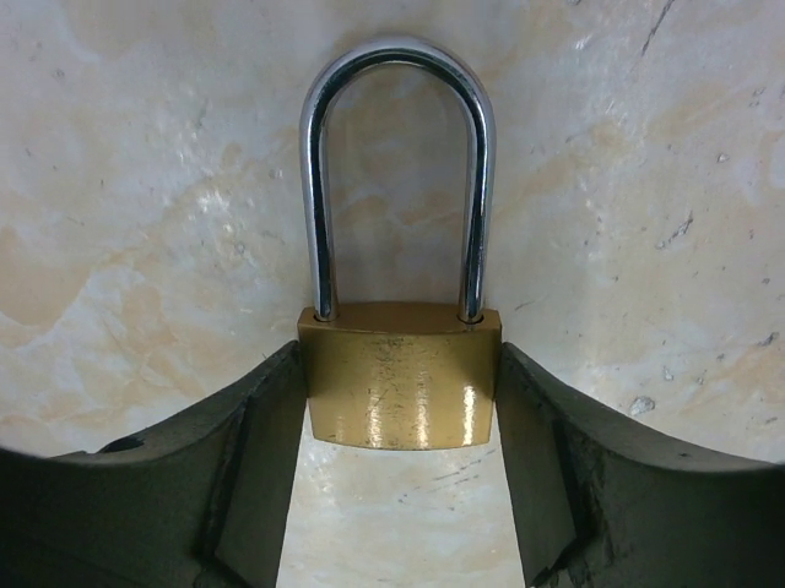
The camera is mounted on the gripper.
Straight-line range from the fingertips to the shackle: 8.5 cm.
From where the picture was taken, the padlock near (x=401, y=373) is about 13.6 cm away.
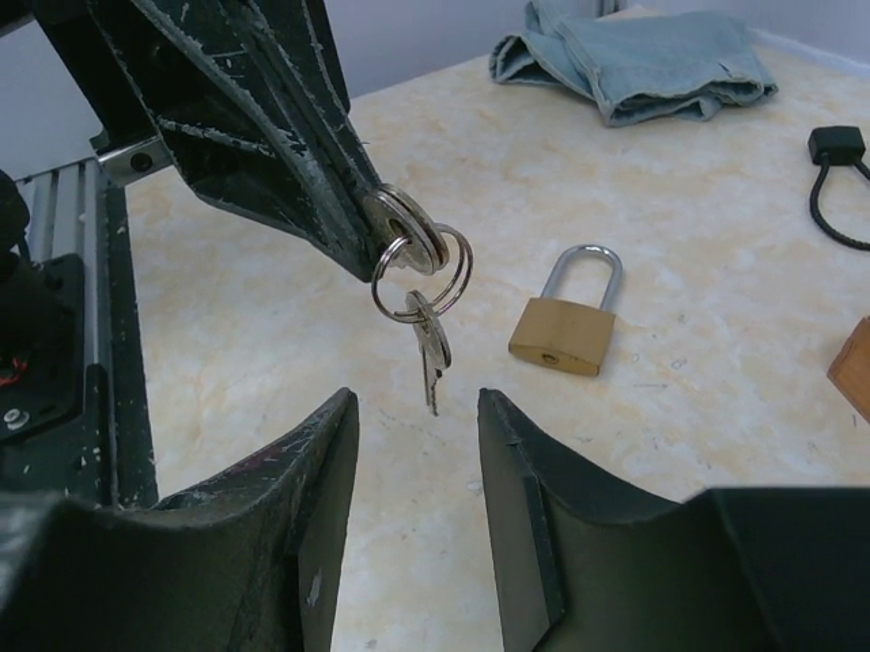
Straight-line range from the fingertips to the shackle: 28.7 cm.
From where the picture was taken, the padlock is about 32.5 cm away.
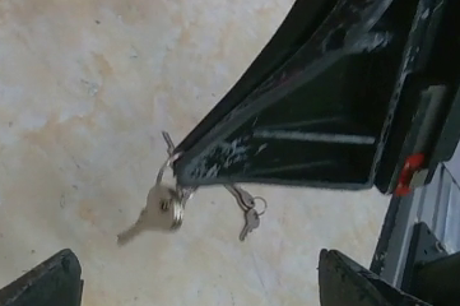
Straight-line range from the fingertips to the key near (x=162, y=214): 6.1 cm.
